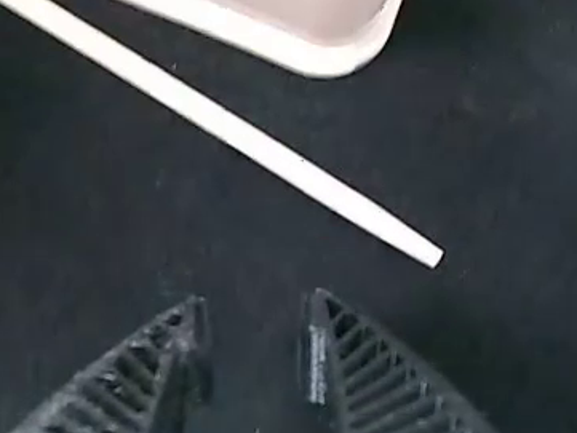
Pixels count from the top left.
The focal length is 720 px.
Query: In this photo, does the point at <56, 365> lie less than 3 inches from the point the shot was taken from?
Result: No.
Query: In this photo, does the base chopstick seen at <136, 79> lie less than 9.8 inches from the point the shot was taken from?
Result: Yes.
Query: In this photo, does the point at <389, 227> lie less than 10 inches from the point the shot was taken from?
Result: Yes.
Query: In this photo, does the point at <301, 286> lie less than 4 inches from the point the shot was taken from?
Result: No.
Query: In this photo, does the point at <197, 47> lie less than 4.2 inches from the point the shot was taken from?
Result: No.
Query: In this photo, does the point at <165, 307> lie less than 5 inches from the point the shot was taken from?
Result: No.
